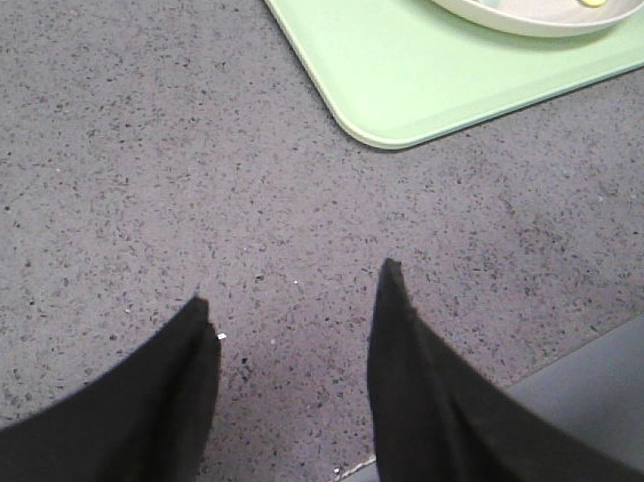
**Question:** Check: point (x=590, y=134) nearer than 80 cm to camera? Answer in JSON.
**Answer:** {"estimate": true}

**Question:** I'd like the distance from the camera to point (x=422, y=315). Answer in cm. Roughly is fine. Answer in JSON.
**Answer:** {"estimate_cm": 29}

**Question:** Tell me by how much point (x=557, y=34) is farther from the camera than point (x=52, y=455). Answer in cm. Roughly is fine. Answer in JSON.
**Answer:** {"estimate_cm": 30}

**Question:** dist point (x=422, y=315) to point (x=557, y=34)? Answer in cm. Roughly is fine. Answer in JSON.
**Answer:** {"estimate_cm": 22}

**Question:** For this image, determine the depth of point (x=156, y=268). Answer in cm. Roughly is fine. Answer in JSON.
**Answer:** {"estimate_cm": 27}

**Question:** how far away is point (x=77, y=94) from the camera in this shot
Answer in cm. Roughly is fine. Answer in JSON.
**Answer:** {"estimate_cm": 31}

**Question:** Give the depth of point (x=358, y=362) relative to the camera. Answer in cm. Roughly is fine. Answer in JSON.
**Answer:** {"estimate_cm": 27}

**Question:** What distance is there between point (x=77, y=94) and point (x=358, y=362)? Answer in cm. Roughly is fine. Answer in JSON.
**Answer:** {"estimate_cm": 21}

